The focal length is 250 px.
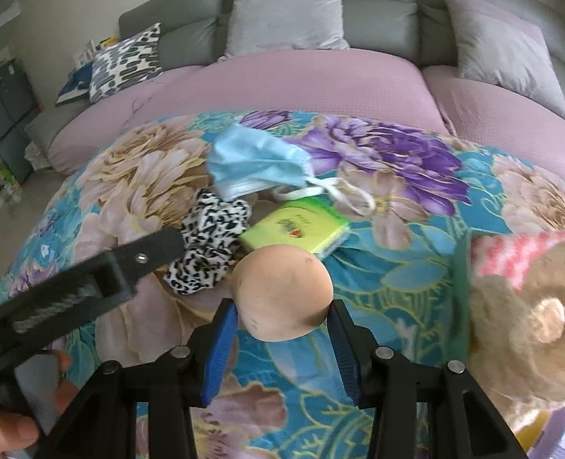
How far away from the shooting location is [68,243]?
22.8 centimetres

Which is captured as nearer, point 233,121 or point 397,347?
point 397,347

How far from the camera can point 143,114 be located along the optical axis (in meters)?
0.507

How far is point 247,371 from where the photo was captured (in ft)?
0.436

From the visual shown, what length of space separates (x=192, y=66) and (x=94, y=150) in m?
0.558

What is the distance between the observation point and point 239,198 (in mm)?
226

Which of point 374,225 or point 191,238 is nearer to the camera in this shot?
point 191,238

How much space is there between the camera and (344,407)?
11.2 centimetres

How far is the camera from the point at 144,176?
10.87 inches

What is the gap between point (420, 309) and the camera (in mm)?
138

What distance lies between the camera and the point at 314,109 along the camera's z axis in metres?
0.336

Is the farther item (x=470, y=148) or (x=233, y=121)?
(x=233, y=121)

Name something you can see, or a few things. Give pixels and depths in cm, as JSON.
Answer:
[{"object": "round peach puff", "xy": [283, 292], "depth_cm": 10.8}, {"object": "green tissue pack", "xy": [295, 229], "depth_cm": 16.7}, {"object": "scrunchie", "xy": [210, 237], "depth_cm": 16.0}, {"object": "blue face mask", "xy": [255, 160], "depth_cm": 17.7}, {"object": "green-rimmed tray", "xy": [460, 262], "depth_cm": 13.4}]

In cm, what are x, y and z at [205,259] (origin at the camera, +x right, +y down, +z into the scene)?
(-5.0, 1.9, 15.7)

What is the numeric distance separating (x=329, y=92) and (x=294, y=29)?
0.413 m

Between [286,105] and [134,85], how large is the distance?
0.877m

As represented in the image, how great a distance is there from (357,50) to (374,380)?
2.545 feet

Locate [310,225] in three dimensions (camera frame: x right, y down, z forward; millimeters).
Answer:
(19, -3, 168)
